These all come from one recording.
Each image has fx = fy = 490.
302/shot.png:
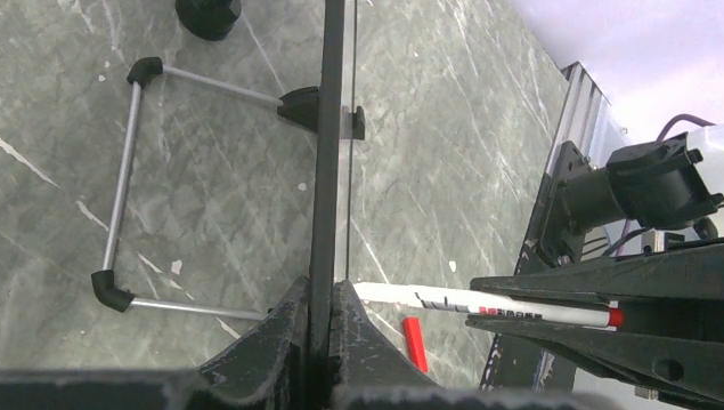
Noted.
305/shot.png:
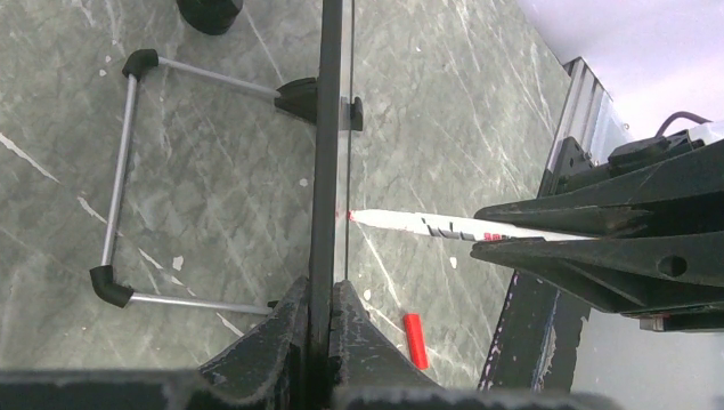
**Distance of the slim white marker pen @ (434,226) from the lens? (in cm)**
Maybe 22.1 cm.

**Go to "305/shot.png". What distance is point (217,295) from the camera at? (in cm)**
Around 28.9 cm.

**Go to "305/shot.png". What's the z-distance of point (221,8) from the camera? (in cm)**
Depth: 33.0 cm.

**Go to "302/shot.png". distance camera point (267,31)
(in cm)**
Point (267,31) sits about 38.2 cm away.

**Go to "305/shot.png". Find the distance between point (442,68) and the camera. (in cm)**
Somewhere near 51.5 cm.

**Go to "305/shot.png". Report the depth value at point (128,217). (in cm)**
Estimated at 27.0 cm.

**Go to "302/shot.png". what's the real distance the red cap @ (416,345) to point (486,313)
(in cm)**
roughly 16.2 cm

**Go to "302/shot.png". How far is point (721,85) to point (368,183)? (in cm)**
~60.7 cm

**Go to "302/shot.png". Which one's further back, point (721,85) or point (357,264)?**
The more distant is point (721,85).

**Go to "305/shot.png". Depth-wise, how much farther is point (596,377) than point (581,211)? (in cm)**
31.2 cm behind.

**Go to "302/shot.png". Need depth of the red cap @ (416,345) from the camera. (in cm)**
Somewhere near 36.9 cm.

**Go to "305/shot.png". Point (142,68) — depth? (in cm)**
Roughly 29.8 cm from the viewpoint.

